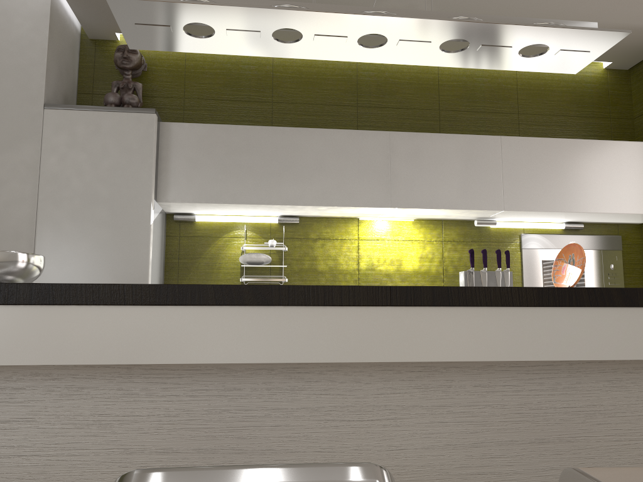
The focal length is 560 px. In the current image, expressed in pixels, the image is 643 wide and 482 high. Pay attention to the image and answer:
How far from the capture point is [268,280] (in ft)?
10.2

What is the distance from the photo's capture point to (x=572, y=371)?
5.57ft

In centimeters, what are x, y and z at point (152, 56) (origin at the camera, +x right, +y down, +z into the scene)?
(-101, -110, 331)

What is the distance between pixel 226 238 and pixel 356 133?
0.96 meters

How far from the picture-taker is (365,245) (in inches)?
131

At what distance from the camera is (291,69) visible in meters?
3.41

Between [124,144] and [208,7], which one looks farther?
[124,144]

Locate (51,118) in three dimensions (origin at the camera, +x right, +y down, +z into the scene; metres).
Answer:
(-1.33, -0.60, 2.74)

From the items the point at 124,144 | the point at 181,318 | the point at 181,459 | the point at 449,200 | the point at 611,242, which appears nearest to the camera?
the point at 181,318

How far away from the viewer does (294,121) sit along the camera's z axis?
3366mm

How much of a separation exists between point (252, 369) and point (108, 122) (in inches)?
68.7

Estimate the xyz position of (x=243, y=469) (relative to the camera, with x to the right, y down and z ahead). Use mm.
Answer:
(-105, 308, 750)

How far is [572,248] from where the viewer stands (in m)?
2.06

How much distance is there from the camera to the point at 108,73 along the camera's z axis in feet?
10.7

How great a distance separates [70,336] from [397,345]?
0.81 meters

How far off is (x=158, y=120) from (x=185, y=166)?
0.27m

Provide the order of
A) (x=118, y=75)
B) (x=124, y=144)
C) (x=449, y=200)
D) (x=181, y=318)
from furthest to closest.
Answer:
1. (x=118, y=75)
2. (x=449, y=200)
3. (x=124, y=144)
4. (x=181, y=318)

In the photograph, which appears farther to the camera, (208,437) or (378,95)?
(378,95)

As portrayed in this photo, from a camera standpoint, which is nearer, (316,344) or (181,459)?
(316,344)

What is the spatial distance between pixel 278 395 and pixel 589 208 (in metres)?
2.36

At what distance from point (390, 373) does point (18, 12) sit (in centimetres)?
257

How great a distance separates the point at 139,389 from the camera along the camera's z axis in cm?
154

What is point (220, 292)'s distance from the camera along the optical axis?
140 cm
